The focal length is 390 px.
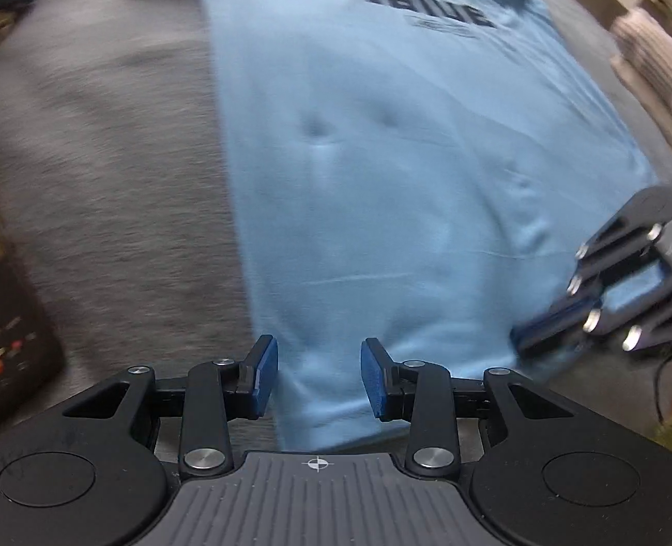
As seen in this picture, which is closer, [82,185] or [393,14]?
[82,185]

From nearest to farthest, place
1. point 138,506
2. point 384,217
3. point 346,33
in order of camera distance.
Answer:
point 138,506 < point 384,217 < point 346,33

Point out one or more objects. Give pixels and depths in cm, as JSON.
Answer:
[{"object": "grey bed cover", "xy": [110, 163], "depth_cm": 17.8}, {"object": "light blue T-shirt", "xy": [396, 148], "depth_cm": 22.8}]

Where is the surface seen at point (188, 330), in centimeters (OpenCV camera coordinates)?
(-6.4, 2.5, 16.0)

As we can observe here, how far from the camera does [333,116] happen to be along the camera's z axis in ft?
0.741

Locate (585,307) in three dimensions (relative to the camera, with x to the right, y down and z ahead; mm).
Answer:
(136, 20, 179)

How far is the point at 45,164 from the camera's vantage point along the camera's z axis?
0.167 m

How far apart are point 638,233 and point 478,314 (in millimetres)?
107

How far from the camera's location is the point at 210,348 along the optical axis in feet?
0.524

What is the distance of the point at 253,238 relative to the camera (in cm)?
18.3

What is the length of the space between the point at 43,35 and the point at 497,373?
1.238 feet

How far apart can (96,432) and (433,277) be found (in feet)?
0.567

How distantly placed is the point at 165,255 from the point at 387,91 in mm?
185

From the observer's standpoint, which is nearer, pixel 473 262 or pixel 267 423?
pixel 267 423

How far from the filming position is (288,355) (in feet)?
0.551

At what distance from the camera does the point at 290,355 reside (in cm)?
16.8

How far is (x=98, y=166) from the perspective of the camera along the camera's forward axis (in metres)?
0.175

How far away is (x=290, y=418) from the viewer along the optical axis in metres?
0.158
